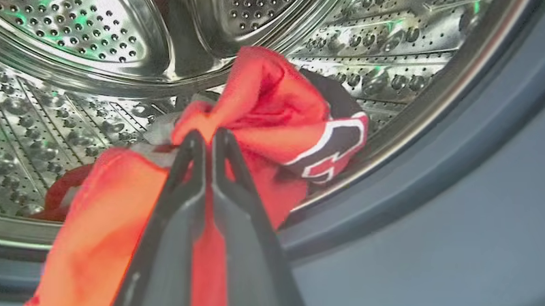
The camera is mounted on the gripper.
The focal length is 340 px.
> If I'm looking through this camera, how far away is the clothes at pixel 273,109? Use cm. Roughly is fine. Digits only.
14
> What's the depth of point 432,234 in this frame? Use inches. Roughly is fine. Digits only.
7
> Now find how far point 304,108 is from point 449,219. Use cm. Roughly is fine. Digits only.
8
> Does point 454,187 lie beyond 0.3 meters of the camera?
no
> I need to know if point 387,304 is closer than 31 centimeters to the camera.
yes
